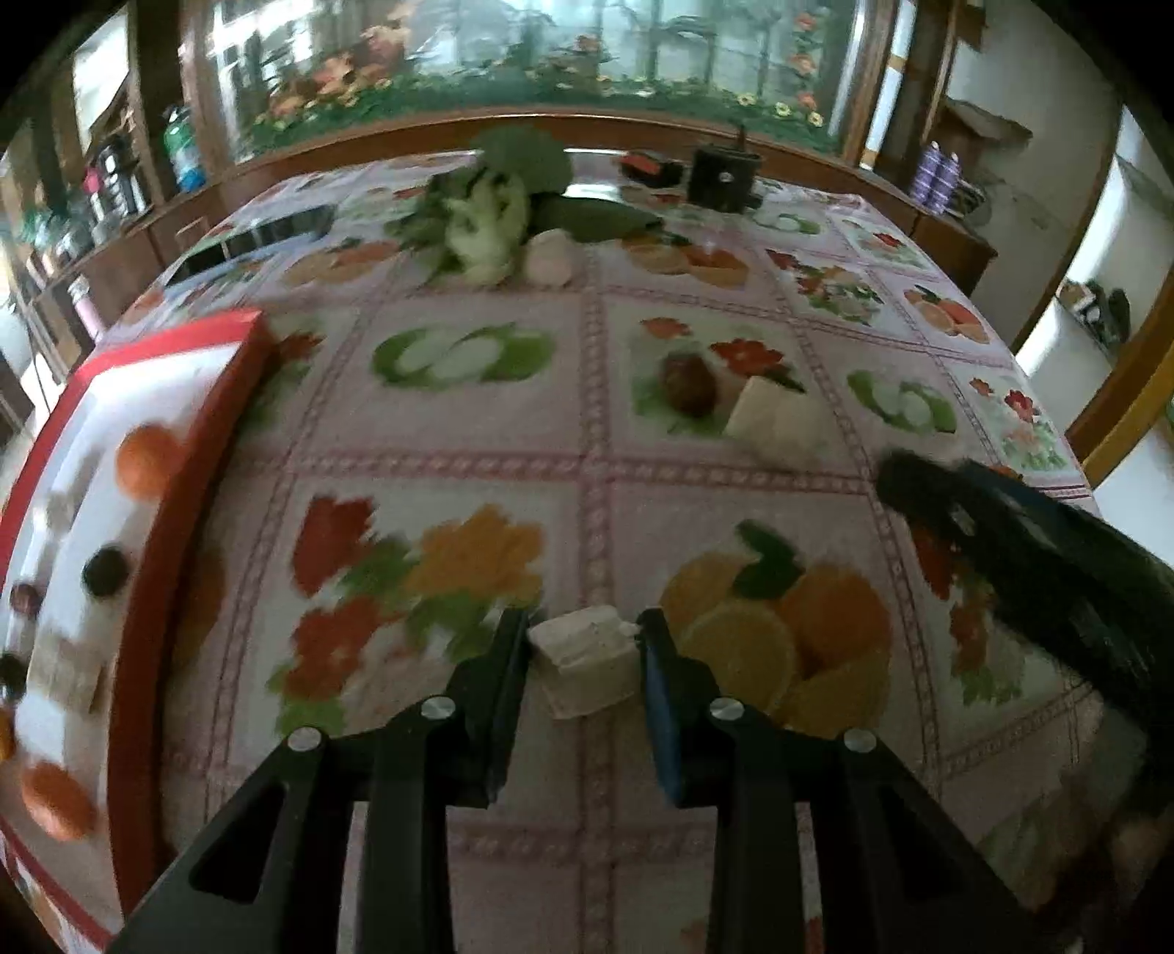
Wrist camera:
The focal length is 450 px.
how wide would u say the pale white fruit chunk is
Answer: Approximately 1.0 inches
Need to know the nearer one: the dark date-like fruit or the pale white fruit chunk.
Answer: The pale white fruit chunk
Say the depth of the black box.
Answer: Approximately 11.8 inches
How far is the pale round vegetable from where the picture was taken?
Answer: Approximately 8.3 inches
